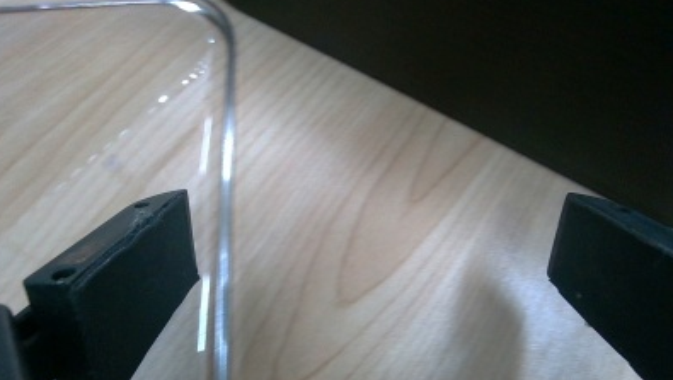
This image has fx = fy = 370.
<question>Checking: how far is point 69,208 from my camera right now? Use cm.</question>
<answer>11.9 cm</answer>
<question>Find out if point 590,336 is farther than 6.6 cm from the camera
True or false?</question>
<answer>true</answer>
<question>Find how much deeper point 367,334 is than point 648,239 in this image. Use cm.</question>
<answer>3.8 cm</answer>
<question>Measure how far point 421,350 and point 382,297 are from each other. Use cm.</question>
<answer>1.7 cm</answer>
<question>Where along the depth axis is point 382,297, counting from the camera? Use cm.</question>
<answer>10.6 cm</answer>
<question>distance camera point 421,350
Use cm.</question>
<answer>10.0 cm</answer>
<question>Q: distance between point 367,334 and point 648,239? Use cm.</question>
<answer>6.7 cm</answer>
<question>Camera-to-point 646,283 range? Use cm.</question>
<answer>6.3 cm</answer>
